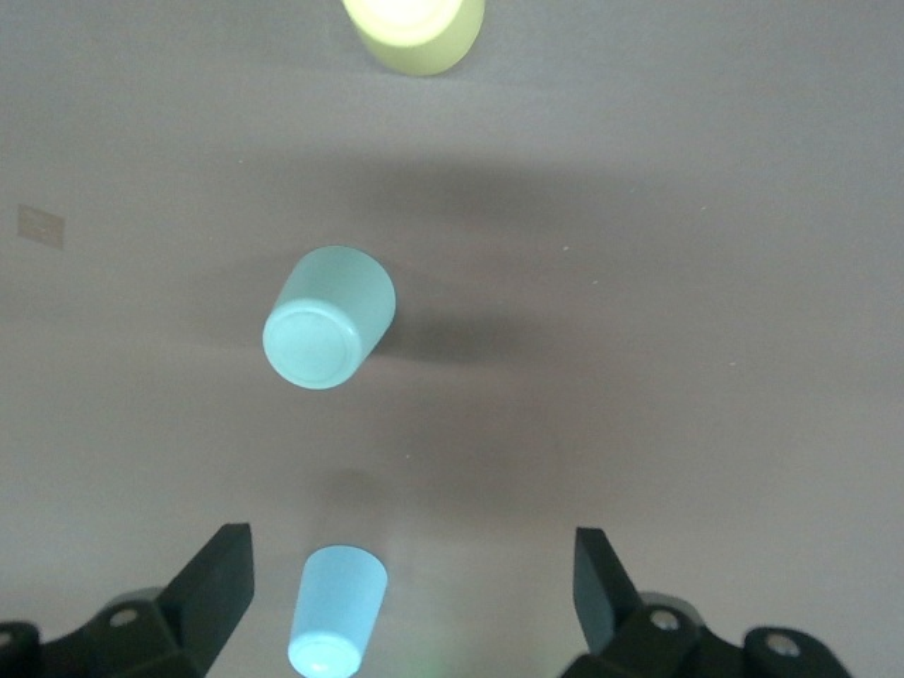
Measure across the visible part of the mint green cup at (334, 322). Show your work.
Physical span: about 6.4 cm
Opposite edges: (283, 288), (373, 348)
Apparent span = sqrt((373 - 283)^2 + (348 - 288)^2) = 108 px
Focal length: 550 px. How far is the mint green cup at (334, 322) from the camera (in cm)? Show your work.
Depth = focal length * physical span / apparent span = 550 * 6.4 / 108 = 32.6 cm
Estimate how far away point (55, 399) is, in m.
0.420
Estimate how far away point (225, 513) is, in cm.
46.3
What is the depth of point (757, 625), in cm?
50.0
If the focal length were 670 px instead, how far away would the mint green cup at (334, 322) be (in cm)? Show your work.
Depth = focal length * physical span / apparent span = 670 * 6.4 / 108 = 39.7 cm
